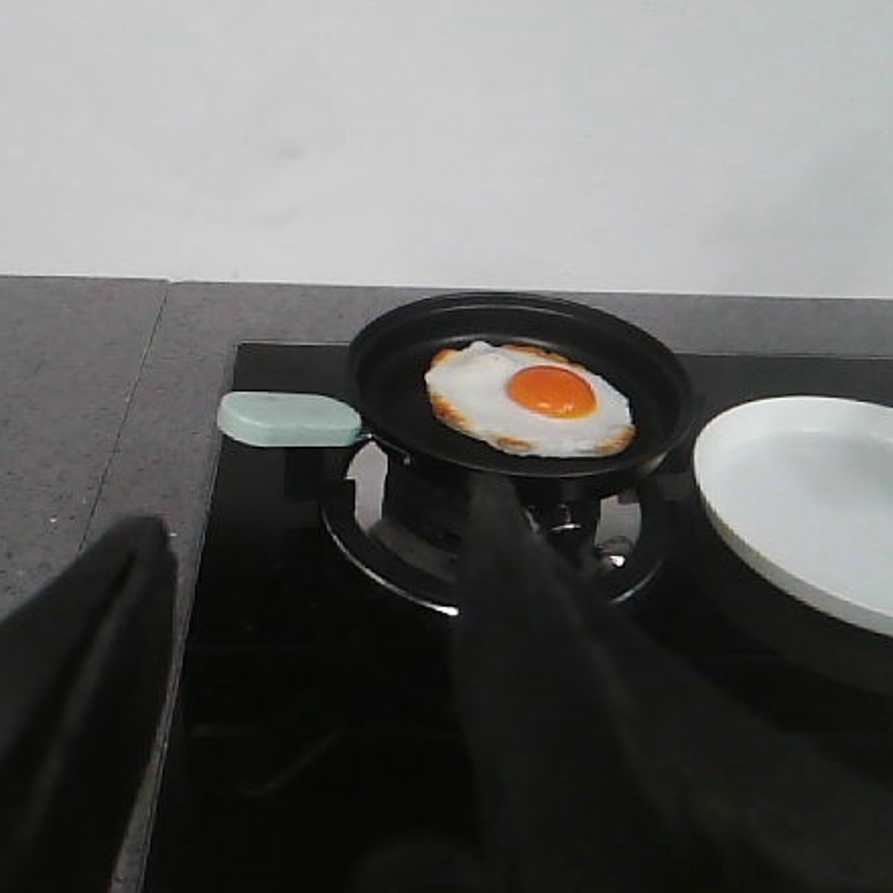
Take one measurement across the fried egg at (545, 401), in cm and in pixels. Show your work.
Physical size ≈ 9.4 cm
Edge pixels: (429, 391), (627, 409)
Size in the image = sqrt((627 - 429)^2 + (409 - 391)^2) = 199 px
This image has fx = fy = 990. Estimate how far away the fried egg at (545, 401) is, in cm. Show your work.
Distance = focal length * physical size / size in the image = 990 * 9.4 / 199 = 46.8 cm
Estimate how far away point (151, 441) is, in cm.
57.7
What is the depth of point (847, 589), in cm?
47.1
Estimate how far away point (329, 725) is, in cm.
40.6
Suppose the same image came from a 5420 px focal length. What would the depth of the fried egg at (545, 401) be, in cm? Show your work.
Distance = focal length * physical size / size in the image = 5420 * 9.4 / 199 = 256.0 cm
